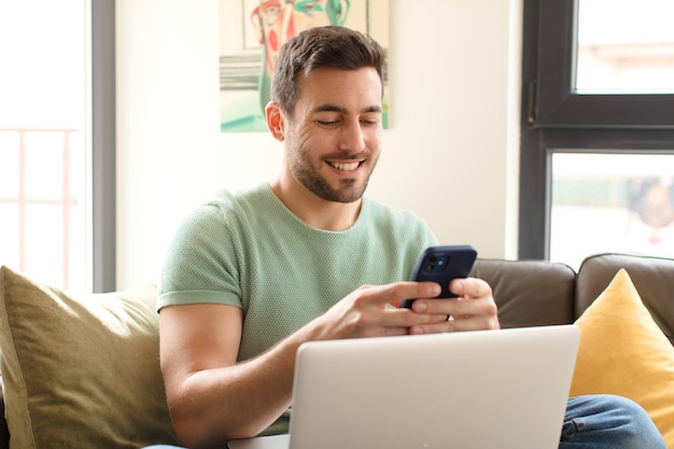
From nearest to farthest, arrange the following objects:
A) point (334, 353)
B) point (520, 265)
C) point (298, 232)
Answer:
1. point (334, 353)
2. point (298, 232)
3. point (520, 265)

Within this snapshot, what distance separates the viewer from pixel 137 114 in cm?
280

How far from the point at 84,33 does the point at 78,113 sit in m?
0.26

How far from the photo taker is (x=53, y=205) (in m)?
3.32

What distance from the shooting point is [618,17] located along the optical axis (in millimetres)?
2592

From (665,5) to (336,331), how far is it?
1.80 metres

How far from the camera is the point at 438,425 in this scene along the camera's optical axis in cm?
112

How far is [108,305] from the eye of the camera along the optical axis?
179 centimetres

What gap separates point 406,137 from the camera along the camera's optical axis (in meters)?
2.57

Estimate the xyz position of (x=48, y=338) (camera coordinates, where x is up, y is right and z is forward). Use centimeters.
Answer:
(-21, -53, 160)

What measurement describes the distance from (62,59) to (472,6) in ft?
4.61

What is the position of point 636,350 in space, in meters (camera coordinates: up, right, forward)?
(-0.28, 0.67, 1.93)

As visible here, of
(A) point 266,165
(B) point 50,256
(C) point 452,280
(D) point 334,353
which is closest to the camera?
(D) point 334,353

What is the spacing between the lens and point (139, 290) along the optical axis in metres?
1.98

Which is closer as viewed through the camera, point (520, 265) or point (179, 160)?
point (520, 265)

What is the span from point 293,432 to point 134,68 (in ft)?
6.49

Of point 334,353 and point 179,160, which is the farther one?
point 179,160

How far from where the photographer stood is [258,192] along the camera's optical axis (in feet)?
5.89

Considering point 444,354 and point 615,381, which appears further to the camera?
point 615,381

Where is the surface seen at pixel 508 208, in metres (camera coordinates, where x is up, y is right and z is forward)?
(0.05, 0.51, 2.56)

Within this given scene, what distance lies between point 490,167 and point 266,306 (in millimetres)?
1072

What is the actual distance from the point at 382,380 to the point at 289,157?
0.83 metres

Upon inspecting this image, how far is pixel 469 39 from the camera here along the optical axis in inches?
98.4
